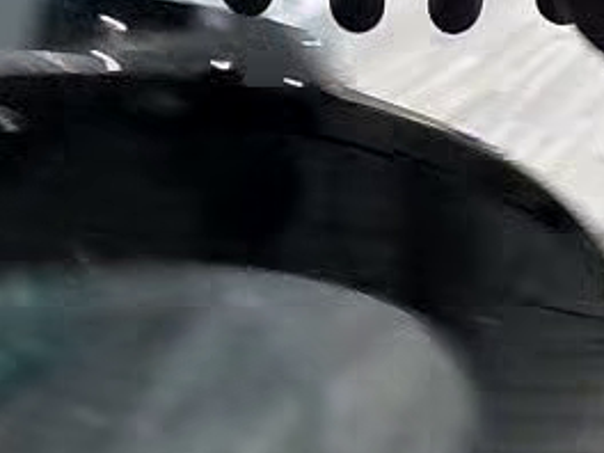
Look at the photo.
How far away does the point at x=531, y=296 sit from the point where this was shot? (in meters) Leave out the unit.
0.238
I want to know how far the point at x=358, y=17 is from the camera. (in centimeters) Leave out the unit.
18.0
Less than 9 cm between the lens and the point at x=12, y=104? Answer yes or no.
no
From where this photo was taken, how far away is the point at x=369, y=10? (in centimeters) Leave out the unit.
17.7
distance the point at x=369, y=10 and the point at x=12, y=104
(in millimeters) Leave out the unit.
90
